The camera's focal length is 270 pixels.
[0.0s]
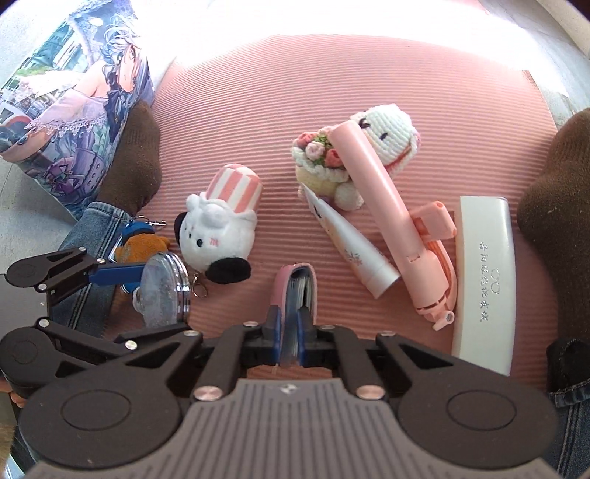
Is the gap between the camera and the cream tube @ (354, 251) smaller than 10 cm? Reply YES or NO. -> NO
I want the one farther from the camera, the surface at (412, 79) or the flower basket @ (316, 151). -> the surface at (412, 79)
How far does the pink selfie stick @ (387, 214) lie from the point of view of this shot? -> about 19.5 cm
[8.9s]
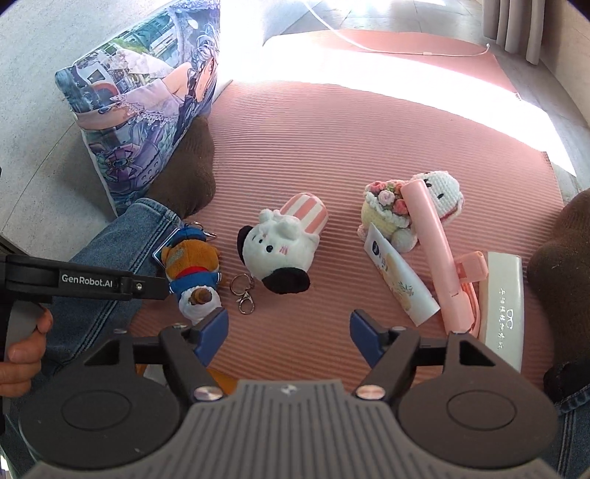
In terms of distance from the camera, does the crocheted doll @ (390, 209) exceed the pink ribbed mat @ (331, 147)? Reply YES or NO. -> NO
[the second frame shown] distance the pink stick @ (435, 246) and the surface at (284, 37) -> about 83.1 cm
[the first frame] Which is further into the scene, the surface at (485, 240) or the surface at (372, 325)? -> the surface at (372, 325)
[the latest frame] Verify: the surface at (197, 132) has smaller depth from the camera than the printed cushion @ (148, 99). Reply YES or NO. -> NO
